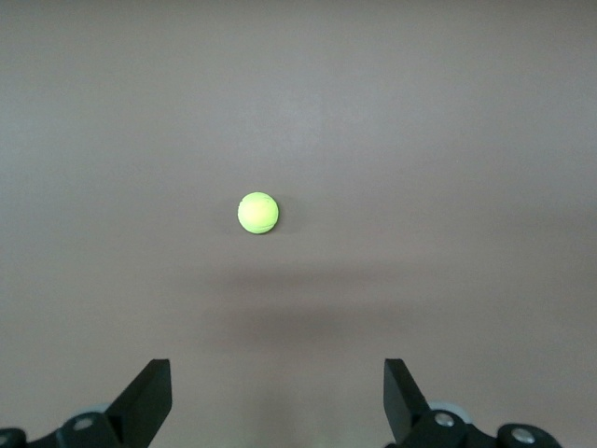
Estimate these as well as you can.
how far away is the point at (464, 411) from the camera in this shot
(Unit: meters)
0.654 meters.
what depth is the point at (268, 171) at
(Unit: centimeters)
61.3 centimeters.
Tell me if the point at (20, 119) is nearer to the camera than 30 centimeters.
No.
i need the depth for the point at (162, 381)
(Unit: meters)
0.143 meters.
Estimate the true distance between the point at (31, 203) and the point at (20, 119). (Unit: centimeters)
14.6 centimeters.
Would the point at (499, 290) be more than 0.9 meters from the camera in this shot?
No.
